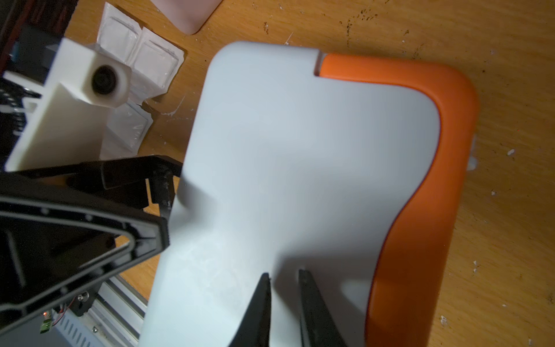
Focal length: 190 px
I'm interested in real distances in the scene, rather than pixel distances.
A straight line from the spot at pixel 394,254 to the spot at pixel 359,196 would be 1.1 inches long.
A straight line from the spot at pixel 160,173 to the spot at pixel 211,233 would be 4.3 inches long.
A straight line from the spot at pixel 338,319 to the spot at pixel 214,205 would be 3.2 inches long.
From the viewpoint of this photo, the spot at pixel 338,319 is 3.5 inches away.
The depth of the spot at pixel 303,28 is 10.8 inches.
